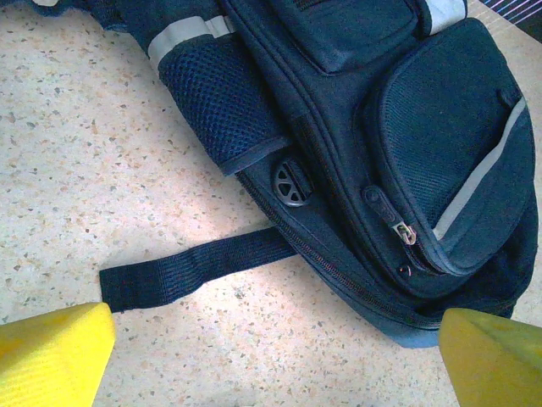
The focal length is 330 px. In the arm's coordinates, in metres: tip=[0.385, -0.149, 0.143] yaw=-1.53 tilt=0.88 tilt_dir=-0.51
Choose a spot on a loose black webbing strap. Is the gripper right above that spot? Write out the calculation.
Loose black webbing strap: at (195, 267)
Spot straight below the gripper: (165, 303)
Gap right in the image ≈ 0.017 m
Gap up in the image ≈ 0.021 m
Image right, in the arm's axes = (cos(yaw), sin(yaw)) = (cos(-1.53), sin(-1.53)) = (0.041, -0.999)
Image up, in the arm's axes = (-sin(yaw), cos(yaw)) = (0.999, 0.041)
Move = gap right × image right + gap up × image up = 0.017 × (0.041, -0.999) + 0.021 × (0.999, 0.041) = (0.022, -0.016) m
Target = tip + move = (0.385, -0.149) + (0.022, -0.016) = (0.407, -0.165) m
Length of the move = √(0.022² + (-0.016)²) = 0.027 m
Lined up (within 0.02 m)? 0.027 ≥ 0.02, so no
